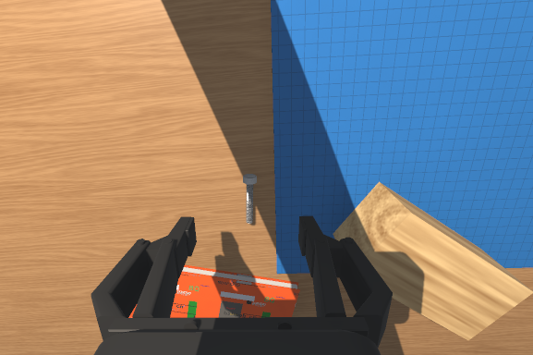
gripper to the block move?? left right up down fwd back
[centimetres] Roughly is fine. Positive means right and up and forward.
13, -3, 0
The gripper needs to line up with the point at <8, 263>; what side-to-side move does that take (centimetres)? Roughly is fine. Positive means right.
-23
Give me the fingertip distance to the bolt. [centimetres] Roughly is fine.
4
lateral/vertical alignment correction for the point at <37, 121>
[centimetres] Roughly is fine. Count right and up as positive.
-16, 6
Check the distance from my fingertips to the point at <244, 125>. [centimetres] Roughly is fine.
8
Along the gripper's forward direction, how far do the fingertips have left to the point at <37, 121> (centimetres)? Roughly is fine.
5
